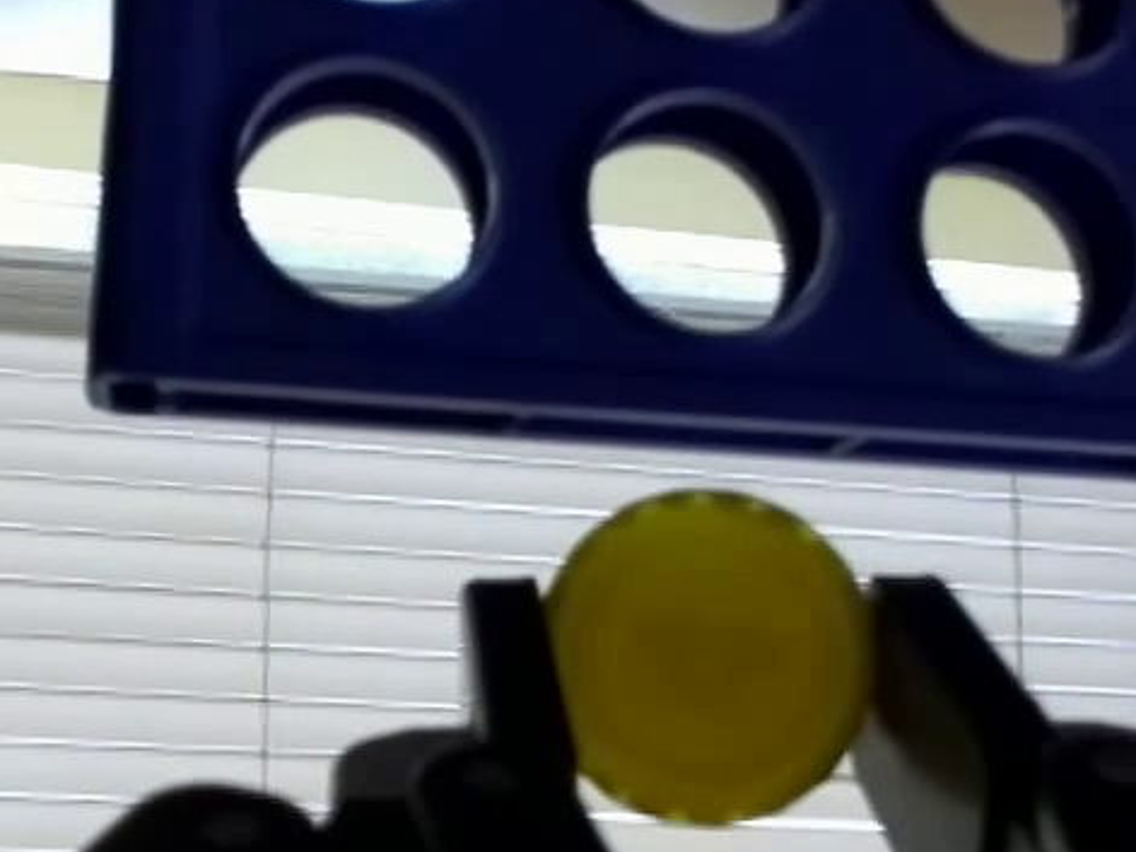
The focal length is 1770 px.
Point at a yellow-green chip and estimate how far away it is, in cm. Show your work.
Location: (703, 602)
Edges: (677, 494), (753, 815)
Apparent size = √((753 - 677)² + (815 - 494)²) = 330 px
Real size ≈ 2.9 cm
Distance = focal length · real size / apparent size = 1770 · 2.9 / 330 = 15.6 cm
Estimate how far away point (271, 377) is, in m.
0.166
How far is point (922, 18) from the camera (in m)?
0.183
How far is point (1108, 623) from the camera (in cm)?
77.9
